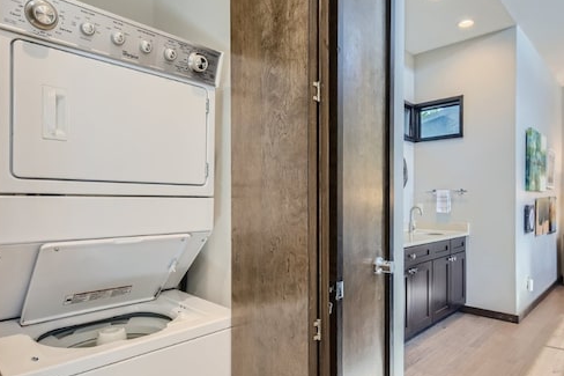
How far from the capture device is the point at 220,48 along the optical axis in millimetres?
1532

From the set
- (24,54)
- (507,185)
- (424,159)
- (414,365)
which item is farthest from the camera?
(424,159)

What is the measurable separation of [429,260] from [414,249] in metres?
0.35

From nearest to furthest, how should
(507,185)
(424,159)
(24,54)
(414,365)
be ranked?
(24,54), (414,365), (507,185), (424,159)

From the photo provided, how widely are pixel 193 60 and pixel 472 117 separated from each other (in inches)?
136

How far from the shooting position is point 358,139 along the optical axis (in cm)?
136

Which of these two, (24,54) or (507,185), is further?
(507,185)

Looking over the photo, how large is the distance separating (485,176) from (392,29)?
9.08 feet

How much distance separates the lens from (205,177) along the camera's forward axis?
141cm

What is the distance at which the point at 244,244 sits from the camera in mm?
1321

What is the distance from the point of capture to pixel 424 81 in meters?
4.24

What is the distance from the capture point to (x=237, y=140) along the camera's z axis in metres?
1.38

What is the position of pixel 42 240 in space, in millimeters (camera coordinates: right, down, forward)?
(-681, 150, 1054)

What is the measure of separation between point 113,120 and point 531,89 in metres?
4.47

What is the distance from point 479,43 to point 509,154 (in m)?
1.23

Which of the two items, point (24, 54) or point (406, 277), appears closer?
point (24, 54)

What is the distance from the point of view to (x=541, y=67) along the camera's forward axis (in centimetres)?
445

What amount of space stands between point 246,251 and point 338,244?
379 millimetres

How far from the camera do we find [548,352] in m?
2.77

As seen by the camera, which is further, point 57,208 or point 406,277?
point 406,277

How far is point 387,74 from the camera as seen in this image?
1.57 m

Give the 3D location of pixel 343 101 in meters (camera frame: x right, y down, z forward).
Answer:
(0.21, -0.29, 1.23)

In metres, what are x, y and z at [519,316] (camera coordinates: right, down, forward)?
(2.39, 1.29, 3.46)
